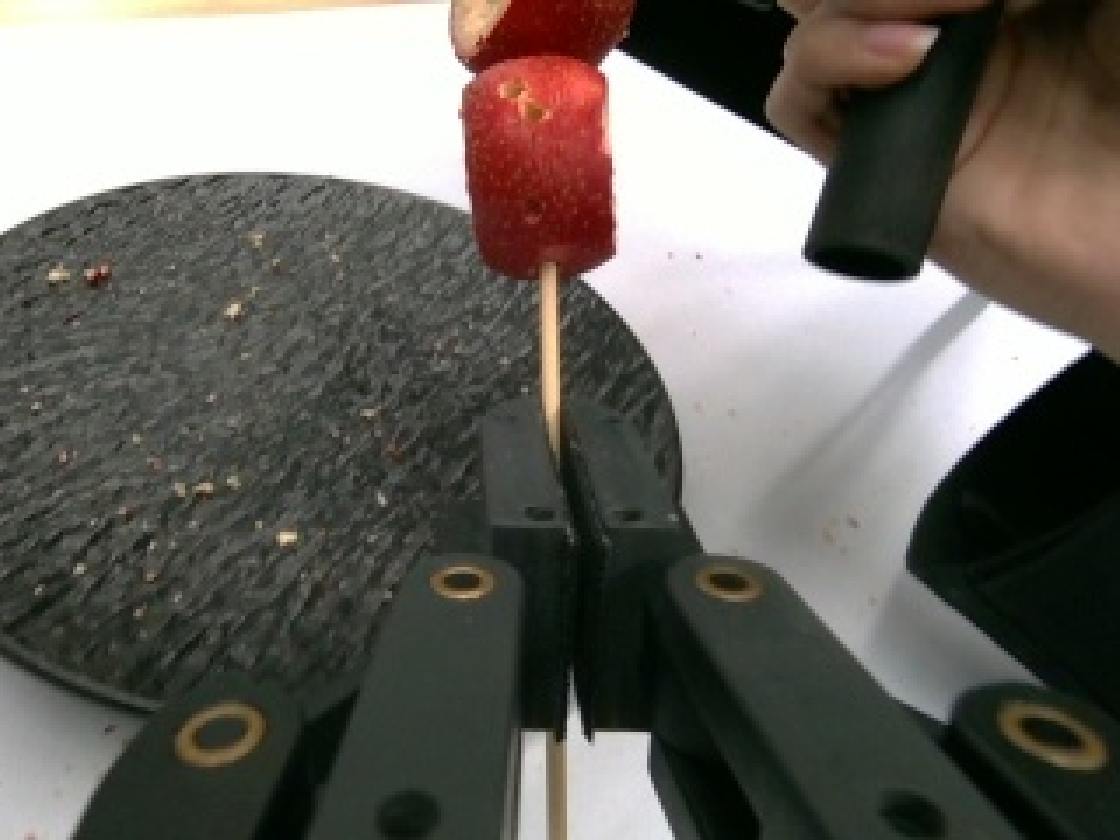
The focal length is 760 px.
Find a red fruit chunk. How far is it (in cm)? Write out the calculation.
Location: (537, 138)
Edge pixels: (532, 57), (544, 260)
Size in the image = √((544 - 532)² + (260 - 57)²) = 203 px
Actual size ≈ 2.6 cm
Depth = focal length · actual size / size in the image = 760 · 2.6 / 203 = 9.7 cm
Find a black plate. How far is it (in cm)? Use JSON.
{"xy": [169, 435], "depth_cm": 19.8}
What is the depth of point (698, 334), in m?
0.305
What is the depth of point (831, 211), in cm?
15.9
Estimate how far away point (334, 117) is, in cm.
37.3
